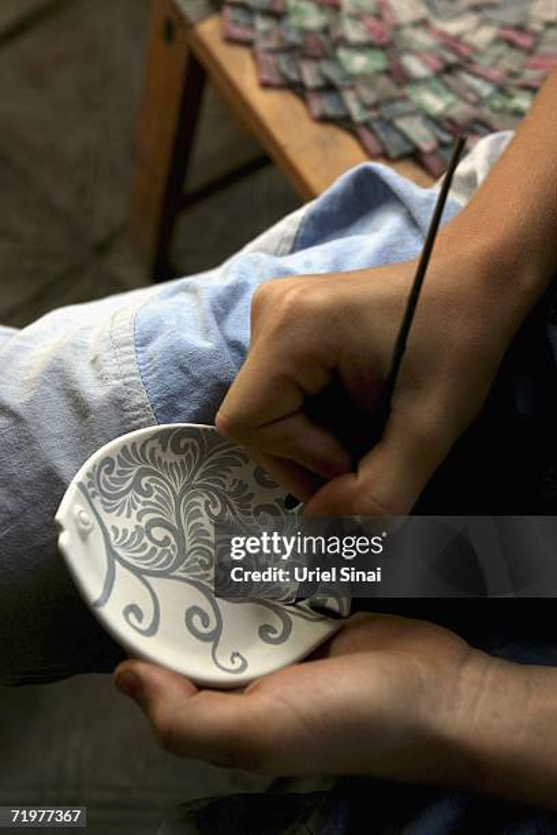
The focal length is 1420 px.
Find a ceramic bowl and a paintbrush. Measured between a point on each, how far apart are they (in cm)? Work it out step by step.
Ceramic bowl: at (174, 555), depth ≈ 56.0 cm
Paintbrush: at (337, 396), depth ≈ 55.7 cm
Gap in the image plane ≈ 9.0 cm
Depth gap = 56.0 − 55.7 = 0.3 cm
Distance = √(gap in the image plane² + depth gap²) = √(9.0² + 0.3²) = 9.0 cm
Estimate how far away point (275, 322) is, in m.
0.536
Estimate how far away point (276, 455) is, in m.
0.551
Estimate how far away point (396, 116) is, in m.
0.759
